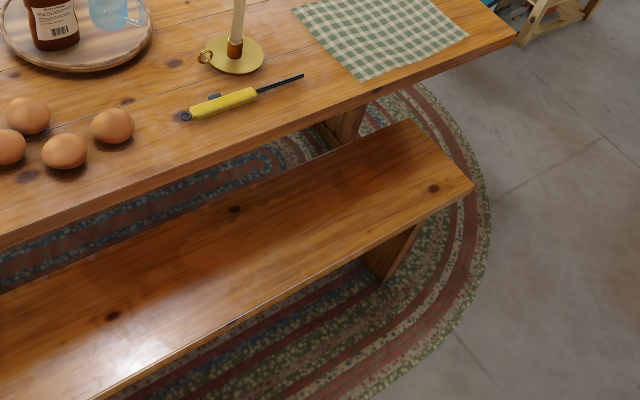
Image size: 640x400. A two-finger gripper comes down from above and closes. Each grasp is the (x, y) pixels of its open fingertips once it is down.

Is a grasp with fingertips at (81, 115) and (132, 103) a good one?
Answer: No

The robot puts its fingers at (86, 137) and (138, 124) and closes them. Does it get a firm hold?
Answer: Yes

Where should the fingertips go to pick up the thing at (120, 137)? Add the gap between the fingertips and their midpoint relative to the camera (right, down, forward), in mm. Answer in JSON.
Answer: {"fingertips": [[85, 133], [140, 129]], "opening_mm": 90, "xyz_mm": [-356, -118, 1015]}

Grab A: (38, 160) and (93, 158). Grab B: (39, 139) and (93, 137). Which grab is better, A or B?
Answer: A

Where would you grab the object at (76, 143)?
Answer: [[36, 163], [94, 153]]

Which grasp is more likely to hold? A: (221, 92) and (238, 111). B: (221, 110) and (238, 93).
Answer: A

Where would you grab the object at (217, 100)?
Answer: [[236, 89], [242, 112]]

